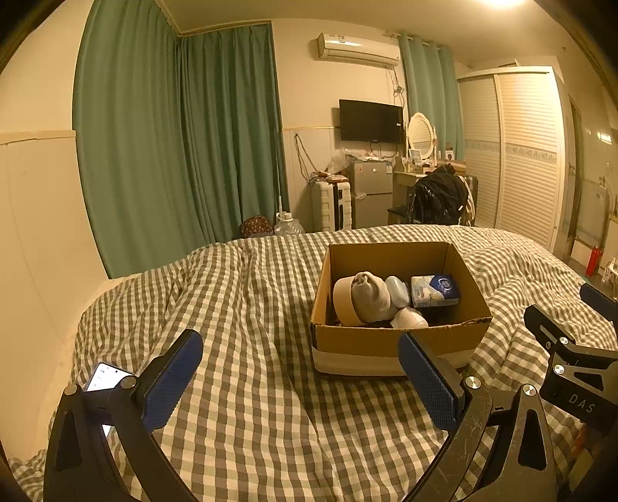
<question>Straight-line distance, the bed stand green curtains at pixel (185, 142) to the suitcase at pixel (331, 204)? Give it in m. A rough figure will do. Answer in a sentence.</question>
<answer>Taking depth into account, the bed stand green curtains at pixel (185, 142) and the suitcase at pixel (331, 204) are 1.5 m apart.</answer>
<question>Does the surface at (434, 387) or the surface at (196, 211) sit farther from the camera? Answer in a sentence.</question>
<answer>Of the surface at (434, 387) and the surface at (196, 211), the one with the larger depth is the surface at (196, 211).</answer>
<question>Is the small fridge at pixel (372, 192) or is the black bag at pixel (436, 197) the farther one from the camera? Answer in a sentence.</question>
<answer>Depth comparison of the small fridge at pixel (372, 192) and the black bag at pixel (436, 197): the farther is the small fridge.</answer>
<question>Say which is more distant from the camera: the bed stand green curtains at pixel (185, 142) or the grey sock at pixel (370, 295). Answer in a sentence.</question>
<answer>Of the bed stand green curtains at pixel (185, 142) and the grey sock at pixel (370, 295), the one farther from the camera is the bed stand green curtains.</answer>
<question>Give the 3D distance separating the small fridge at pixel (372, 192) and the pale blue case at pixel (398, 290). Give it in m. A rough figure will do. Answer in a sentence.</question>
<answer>Measured point to point, the small fridge at pixel (372, 192) and the pale blue case at pixel (398, 290) are 1.9 m apart.</answer>
